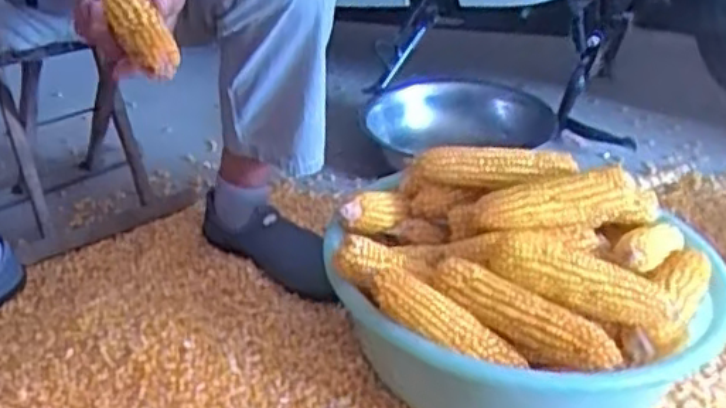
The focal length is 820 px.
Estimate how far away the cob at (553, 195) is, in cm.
91.1
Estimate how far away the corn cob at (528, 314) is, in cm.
80.7
